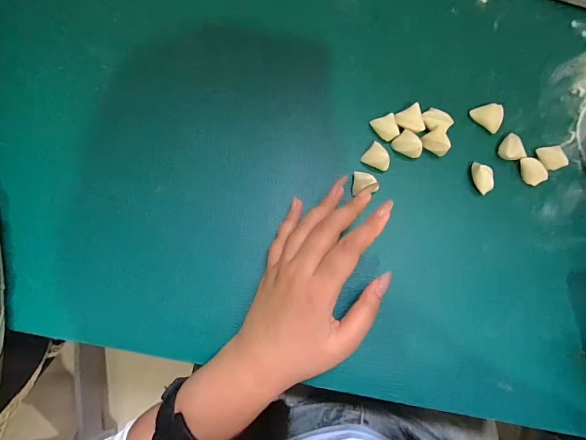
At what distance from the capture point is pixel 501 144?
346 millimetres

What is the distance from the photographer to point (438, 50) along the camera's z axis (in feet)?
1.192

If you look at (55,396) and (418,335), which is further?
(55,396)

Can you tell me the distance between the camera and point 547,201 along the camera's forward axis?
0.346 meters

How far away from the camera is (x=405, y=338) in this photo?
0.323 m

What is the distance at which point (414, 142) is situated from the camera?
1.103ft

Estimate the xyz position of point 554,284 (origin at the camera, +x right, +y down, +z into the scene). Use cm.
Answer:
(24.5, 6.0, 33.5)

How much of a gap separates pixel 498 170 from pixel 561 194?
0.068m

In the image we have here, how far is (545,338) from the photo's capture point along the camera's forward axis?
0.327 meters

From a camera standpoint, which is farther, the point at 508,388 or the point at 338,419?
the point at 338,419

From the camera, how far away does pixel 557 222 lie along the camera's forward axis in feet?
1.121

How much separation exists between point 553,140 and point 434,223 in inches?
5.88

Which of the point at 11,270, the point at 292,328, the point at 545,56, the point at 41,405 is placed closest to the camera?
the point at 292,328

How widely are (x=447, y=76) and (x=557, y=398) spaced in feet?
1.017

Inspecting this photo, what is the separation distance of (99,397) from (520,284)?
36.25 inches

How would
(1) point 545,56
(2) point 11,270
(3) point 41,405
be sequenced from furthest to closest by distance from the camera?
(3) point 41,405
(1) point 545,56
(2) point 11,270

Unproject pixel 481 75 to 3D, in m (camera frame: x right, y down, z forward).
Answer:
(0.185, -0.140, 0.360)

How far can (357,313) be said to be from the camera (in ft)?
0.934

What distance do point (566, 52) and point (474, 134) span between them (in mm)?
140

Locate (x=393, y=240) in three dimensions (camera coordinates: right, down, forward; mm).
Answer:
(92, 19, 336)

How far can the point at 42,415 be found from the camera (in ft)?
3.098

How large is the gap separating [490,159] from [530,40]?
0.135 metres

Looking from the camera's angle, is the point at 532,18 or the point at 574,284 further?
the point at 532,18
